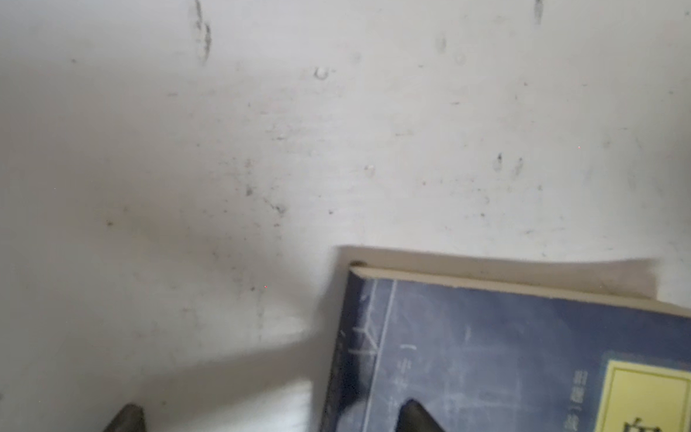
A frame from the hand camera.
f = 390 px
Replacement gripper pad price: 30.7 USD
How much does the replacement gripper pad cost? The replacement gripper pad costs 30.7 USD.
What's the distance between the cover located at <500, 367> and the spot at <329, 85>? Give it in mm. About 89 mm.
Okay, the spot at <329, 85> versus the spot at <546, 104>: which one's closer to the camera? The spot at <329, 85> is closer to the camera.
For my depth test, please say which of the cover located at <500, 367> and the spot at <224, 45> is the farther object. The cover located at <500, 367> is farther.
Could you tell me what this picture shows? A worn dark blue book with a yellow label and East Asian characters lies on a scuffed whitish surface, with two dark gripper tips at the bottom edge.
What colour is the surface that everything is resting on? Off-white
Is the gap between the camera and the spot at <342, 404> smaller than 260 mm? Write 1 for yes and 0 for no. 1
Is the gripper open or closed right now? It looks open
